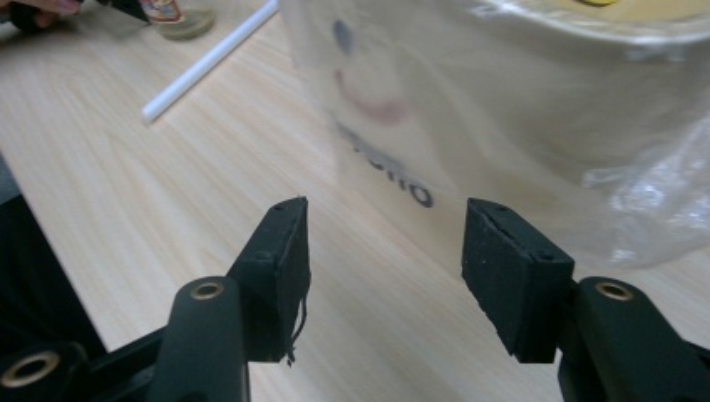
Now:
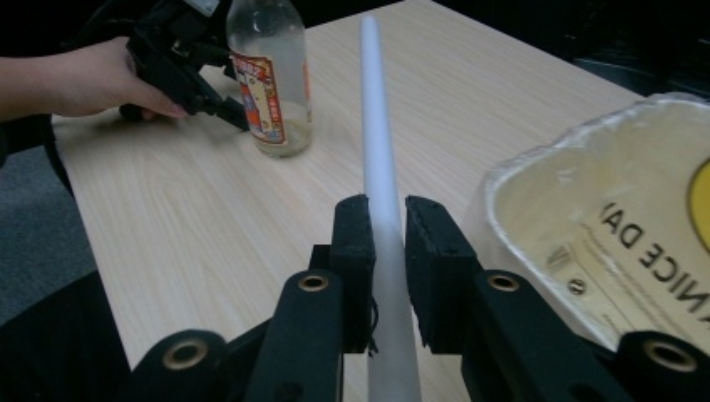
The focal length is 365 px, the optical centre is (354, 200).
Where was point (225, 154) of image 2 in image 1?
[129, 47]
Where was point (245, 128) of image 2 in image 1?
[143, 16]
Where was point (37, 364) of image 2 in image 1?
out of view
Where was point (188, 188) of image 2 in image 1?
[92, 79]
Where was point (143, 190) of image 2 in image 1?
[45, 87]
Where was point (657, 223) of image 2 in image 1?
out of view
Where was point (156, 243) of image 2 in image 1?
[61, 126]
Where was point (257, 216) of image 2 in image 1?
[161, 90]
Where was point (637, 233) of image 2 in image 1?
out of view
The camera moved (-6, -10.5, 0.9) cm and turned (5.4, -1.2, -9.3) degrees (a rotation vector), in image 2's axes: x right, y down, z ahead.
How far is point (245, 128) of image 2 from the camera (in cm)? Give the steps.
In image 1: (143, 16)
Lens distortion: small
Without the rotation = (143, 16) rotated by (-5.4, 1.2, 9.3) degrees = (190, 30)
Disparity in y = 30 − 128 = -98 px
Pixels from centre = 30 − 200 = -170 px
Depth = (focal length × move down − pixels from centre × move ahead) ÷ disparity = (365 × (-10.5) − (-170) × 0.9) ÷ (-98) = (-3832.5 − (-153)) ÷ (-98) = -3679.5 ÷ (-98) = 37.5 cm
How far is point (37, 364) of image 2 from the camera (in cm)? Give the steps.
In image 1: out of view, so can't triangulate
Depth ≈ 30.7 cm
